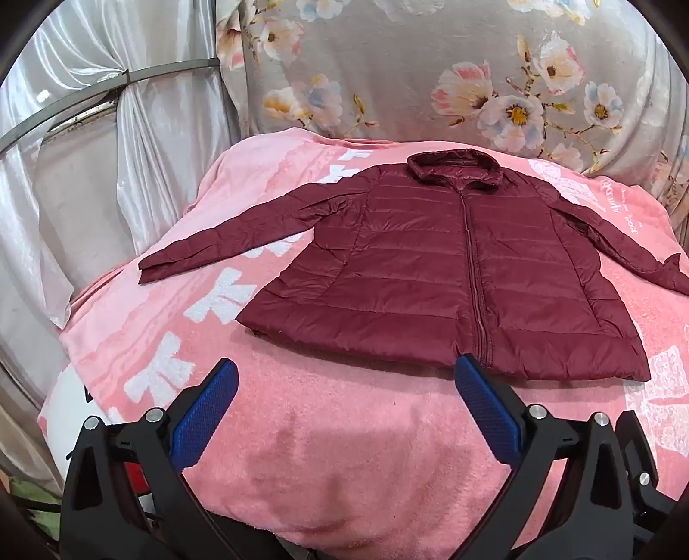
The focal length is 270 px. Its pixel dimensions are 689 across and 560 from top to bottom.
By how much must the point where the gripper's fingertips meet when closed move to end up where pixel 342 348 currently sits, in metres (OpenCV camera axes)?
(-0.002, 0.028, 0.103)

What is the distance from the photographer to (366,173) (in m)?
0.603

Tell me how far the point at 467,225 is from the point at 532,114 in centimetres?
51.7

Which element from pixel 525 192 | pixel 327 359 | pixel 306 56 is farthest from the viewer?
pixel 306 56

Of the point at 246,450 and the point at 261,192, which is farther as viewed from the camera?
the point at 261,192

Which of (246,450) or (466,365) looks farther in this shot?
(246,450)

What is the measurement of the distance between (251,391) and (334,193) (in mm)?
404

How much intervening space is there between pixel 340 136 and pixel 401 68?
0.319m

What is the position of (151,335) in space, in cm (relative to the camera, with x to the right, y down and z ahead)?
(-28.8, 8.4, 31.1)

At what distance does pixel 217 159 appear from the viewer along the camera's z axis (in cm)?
72.1

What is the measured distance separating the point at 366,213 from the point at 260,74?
63.3 centimetres

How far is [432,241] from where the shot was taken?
14.41 inches

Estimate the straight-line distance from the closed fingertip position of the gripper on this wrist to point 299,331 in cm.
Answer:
13.5

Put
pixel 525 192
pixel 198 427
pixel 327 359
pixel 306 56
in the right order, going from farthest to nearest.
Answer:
1. pixel 306 56
2. pixel 525 192
3. pixel 327 359
4. pixel 198 427

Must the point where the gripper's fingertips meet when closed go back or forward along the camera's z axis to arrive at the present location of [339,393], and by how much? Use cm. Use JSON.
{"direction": "forward", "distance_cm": 10.3}

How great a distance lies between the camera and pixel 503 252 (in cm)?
32.9

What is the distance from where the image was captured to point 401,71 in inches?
21.25

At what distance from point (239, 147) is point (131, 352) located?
0.687 m

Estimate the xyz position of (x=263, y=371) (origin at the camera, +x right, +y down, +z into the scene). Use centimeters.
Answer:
(-8.6, 9.8, 26.0)

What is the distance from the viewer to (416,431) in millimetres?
194

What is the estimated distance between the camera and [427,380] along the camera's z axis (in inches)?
9.00

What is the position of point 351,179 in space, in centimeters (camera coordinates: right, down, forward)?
(1.5, -23.2, 59.2)

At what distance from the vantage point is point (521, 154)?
2.051ft

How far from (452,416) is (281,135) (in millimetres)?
879

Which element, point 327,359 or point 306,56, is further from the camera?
point 306,56

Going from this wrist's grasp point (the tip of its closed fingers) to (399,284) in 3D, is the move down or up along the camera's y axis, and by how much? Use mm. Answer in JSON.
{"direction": "up", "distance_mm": 28}

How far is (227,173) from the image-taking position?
68.2 cm
